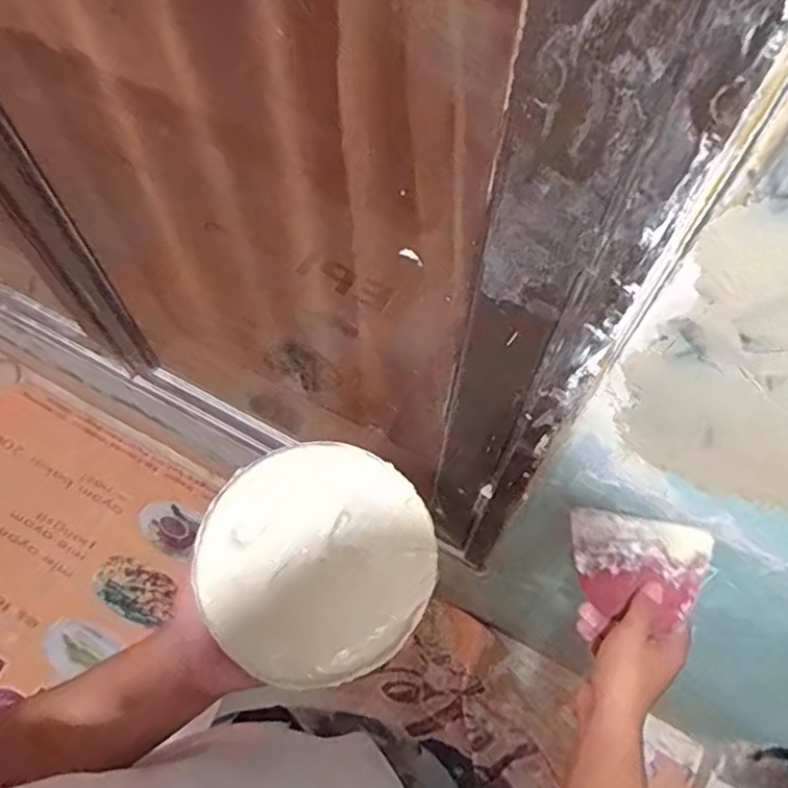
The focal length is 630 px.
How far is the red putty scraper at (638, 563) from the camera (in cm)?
58.5
